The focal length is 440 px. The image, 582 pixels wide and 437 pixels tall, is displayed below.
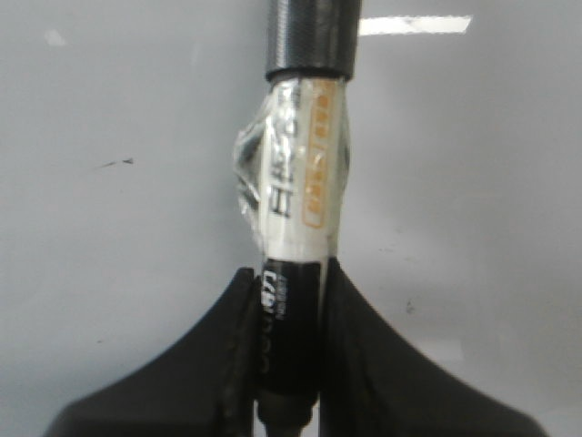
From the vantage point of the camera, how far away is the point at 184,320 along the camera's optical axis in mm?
151

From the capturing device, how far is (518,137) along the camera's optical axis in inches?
5.37

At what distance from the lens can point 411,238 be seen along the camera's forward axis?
145mm

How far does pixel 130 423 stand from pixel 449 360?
5.25 inches

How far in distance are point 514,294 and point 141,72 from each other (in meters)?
0.14

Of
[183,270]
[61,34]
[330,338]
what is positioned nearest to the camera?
[330,338]

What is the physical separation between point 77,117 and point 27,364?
0.09 meters

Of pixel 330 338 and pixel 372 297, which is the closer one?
pixel 330 338

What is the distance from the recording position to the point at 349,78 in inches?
4.03

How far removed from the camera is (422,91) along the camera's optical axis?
0.13m

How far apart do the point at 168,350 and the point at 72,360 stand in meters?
0.10

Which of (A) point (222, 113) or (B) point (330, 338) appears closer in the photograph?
(B) point (330, 338)

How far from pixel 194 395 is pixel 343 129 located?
6.5cm

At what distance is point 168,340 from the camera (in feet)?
0.50

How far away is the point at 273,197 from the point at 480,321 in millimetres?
96

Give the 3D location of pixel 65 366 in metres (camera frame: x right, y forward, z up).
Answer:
(-0.078, 0.155, -0.058)

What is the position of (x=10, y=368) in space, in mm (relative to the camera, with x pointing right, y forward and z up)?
(-97, 154, -58)

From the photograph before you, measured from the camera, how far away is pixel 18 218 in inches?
5.47

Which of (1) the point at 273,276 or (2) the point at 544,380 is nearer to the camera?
(1) the point at 273,276

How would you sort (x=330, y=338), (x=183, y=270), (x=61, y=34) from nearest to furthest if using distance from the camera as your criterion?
(x=330, y=338), (x=61, y=34), (x=183, y=270)

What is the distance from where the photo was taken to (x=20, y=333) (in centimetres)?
15.0

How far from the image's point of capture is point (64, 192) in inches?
5.40

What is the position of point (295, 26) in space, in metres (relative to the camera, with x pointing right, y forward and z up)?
(0.001, 0.097, 0.037)
